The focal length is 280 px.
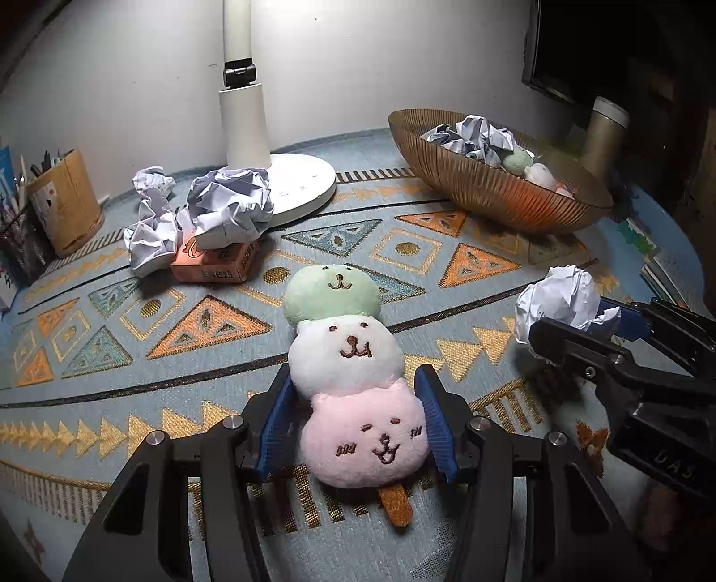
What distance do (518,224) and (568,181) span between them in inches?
6.17

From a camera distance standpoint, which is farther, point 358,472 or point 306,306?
point 306,306

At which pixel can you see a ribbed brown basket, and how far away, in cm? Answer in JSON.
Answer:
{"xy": [492, 197], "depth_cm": 18.0}

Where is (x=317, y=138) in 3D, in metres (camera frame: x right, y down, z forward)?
(-0.051, -0.221, 0.331)

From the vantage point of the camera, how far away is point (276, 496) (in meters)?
0.095

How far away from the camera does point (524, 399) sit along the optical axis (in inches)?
5.00

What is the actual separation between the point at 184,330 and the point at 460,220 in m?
0.248

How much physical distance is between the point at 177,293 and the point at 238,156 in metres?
0.164

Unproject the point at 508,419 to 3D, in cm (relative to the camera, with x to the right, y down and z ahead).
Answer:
(8.2, 6.4, 12.0)

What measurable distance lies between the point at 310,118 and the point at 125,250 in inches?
10.96

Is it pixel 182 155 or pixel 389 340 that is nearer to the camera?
pixel 389 340

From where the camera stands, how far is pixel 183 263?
0.537ft

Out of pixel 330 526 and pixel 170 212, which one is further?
pixel 170 212

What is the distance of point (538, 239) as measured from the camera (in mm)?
235

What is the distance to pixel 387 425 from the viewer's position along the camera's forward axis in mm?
90

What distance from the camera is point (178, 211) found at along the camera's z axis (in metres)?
0.248

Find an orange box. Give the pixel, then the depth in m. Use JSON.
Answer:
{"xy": [215, 264], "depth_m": 0.164}

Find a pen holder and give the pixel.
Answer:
(63, 202)

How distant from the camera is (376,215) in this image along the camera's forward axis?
0.786ft

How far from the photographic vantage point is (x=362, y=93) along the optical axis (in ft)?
0.977
